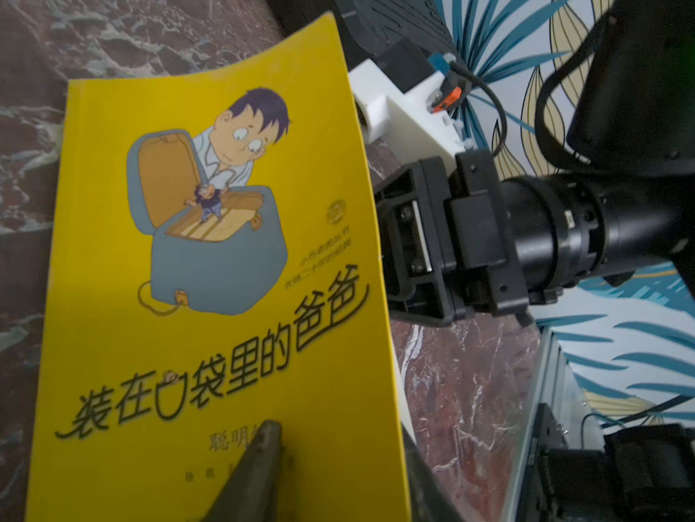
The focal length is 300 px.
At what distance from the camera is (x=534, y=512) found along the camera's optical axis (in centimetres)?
33.4

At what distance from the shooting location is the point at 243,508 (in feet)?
0.20

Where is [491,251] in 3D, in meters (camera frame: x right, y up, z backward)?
(0.056, 0.003, -0.123)

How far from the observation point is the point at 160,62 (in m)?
0.20

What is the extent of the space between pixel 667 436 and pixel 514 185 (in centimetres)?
32.4

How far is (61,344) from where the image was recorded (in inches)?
4.68

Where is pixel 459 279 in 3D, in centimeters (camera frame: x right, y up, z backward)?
(4.7, -0.8, -13.4)

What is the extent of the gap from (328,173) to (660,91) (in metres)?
0.13

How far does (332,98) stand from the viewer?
115 mm

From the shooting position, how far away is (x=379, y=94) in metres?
0.17

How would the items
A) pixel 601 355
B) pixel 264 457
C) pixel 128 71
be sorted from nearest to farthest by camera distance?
pixel 264 457
pixel 128 71
pixel 601 355

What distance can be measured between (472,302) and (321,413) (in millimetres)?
81

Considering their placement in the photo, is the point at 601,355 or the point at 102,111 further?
the point at 601,355

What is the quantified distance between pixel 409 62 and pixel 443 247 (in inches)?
4.24

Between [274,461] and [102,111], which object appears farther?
[102,111]

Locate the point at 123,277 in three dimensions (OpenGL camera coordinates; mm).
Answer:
(-100, -7, -129)

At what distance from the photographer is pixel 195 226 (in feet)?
0.43

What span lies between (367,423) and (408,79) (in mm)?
163

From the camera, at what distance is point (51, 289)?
12.7 centimetres

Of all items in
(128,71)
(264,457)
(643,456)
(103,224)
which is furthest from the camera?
(643,456)

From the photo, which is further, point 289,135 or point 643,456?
point 643,456

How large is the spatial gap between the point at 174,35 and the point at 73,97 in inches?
3.97

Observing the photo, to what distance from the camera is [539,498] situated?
0.35 m
